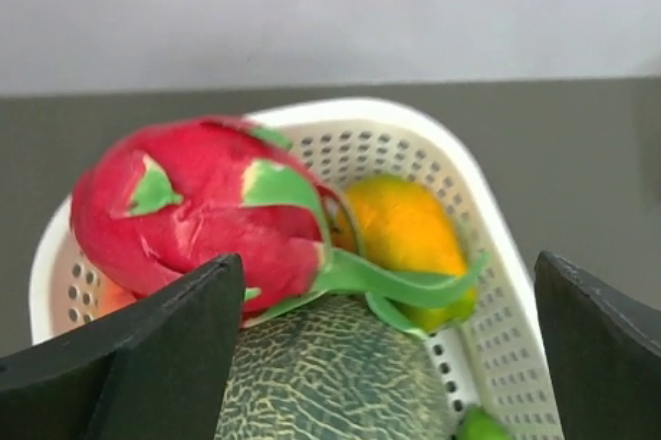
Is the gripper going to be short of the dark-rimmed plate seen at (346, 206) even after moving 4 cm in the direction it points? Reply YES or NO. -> No dark-rimmed plate in view.
Locate the netted green melon with one point. -> (335, 426)
Does the end effector have to travel left to line up with the pink-red dragon fruit seen at (191, 210)? Reply YES or NO. -> YES.
Locate the orange-yellow fruit with one point. -> (405, 229)
